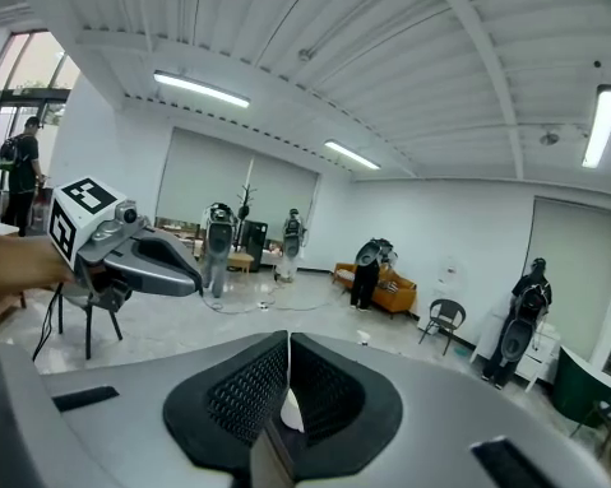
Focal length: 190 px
For this image, is the camera closer to pixel (251, 177) or not, when compared with pixel (368, 106)?
(A) Yes
(B) No
(B) No

i need the depth for pixel (342, 198)
(A) 5.09 m
(B) 2.48 m
(A) 5.09 m

Please report the distance between the lens and pixel (396, 251).
(A) 1.72 m
(B) 2.59 m
(C) 3.90 m
(C) 3.90 m

Pixel (445, 232) closer than 2.2 m to the lens?
(A) Yes
(B) No
(B) No

